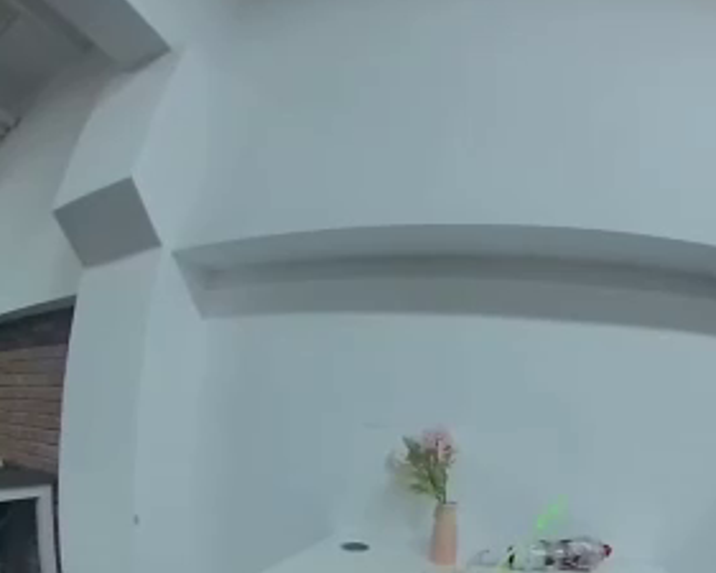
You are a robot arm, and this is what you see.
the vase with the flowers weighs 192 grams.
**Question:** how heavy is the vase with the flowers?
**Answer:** It weighs 192 grams.

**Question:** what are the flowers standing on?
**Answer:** a white tabletop or counter

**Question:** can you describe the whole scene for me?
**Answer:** It's a mostly bare, pale room with a long recess in the wall and a boxy column on the left. At the bottom, a white surface holds a pinkish vase of flowers, a clear bottle-like item on its side and something bright green. A bit of brick wall shows at the left edge.

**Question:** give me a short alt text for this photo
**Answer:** A vase of flowers and a bottle lying on its side on a white surface against a pale wall.

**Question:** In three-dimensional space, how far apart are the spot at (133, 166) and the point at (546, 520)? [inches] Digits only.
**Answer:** 53.2

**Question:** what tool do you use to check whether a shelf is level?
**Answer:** a spirit level

